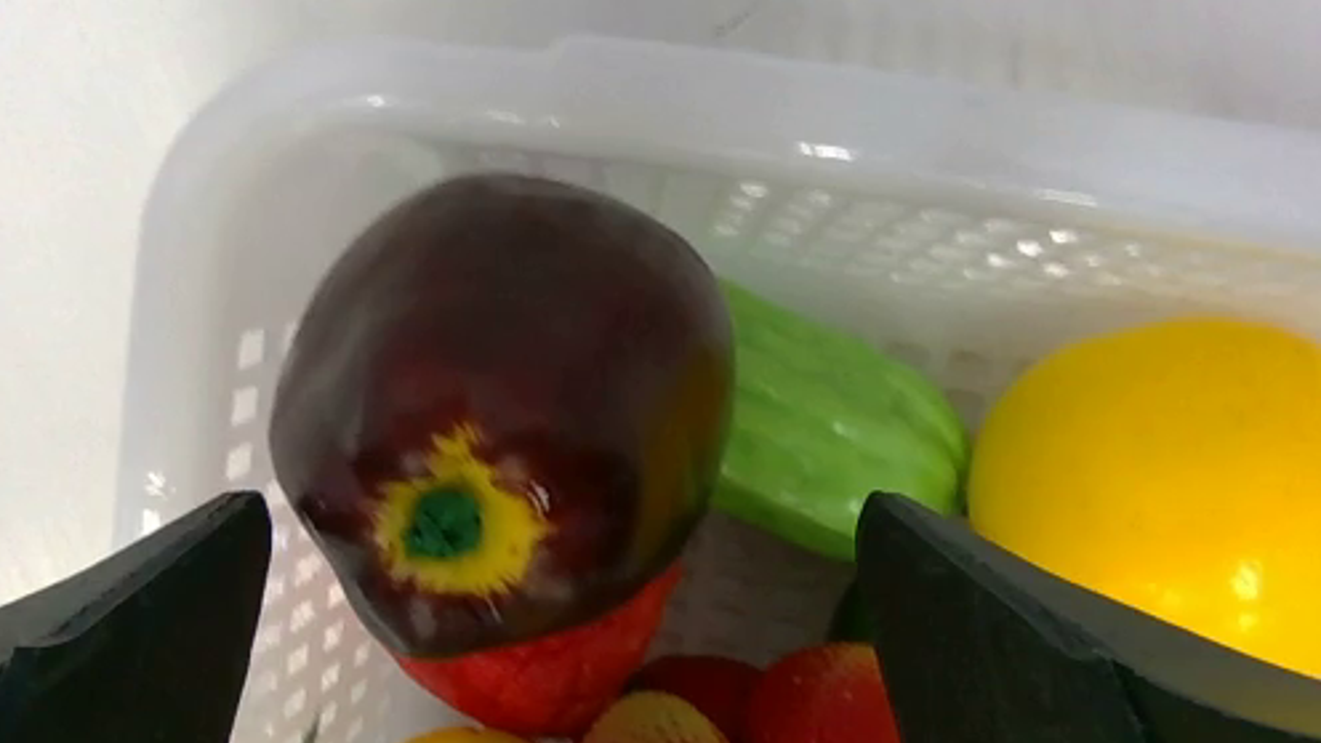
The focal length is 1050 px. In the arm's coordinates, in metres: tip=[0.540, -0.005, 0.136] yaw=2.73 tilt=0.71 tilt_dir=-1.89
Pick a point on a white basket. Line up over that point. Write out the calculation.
White basket: at (965, 225)
Where the gripper would land: (557, 517)
Offset right in the picture ~ 0.064 m
Offset up in the picture ~ 0.040 m
Picture right, in the arm's axes = (cos(yaw), sin(yaw)) = (cos(2.73), sin(2.73)) = (-0.916, 0.400)
Picture up, in the arm's axes = (-sin(yaw), cos(yaw)) = (-0.400, -0.916)
Move = offset right * picture right + offset up * picture up = 0.064 * (-0.916, 0.400) + 0.040 * (-0.400, -0.916) = (-0.075, -0.011) m
Goal = tip + move = (0.540, -0.005) + (-0.075, -0.011) = (0.465, -0.016) m
Length of the move = sqrt((-0.075)**2 + (-0.011)**2) = 0.076 m
Lined up before the move (within 0.02 m)? 0.076 >= 0.02, so no
